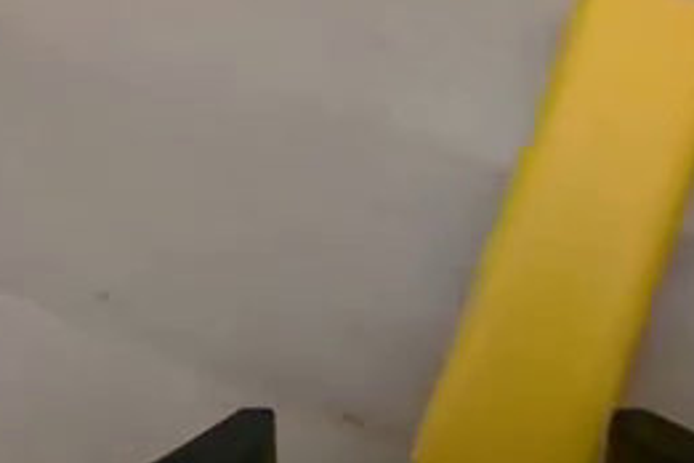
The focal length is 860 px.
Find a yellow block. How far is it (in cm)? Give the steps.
Pixel: (586, 230)
Opposite edges: (501, 213), (661, 271)
Size in pixels = sqrt((661 - 501)^2 + (271 - 213)^2) = 170 px
Physical size ≈ 2.1 cm
Distance from the camera = focal length * physical size / size in pixels = 860 * 2.1 / 170 = 10.6 cm
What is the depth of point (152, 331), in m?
0.133
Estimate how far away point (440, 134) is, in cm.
12.7
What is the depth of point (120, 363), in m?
0.134
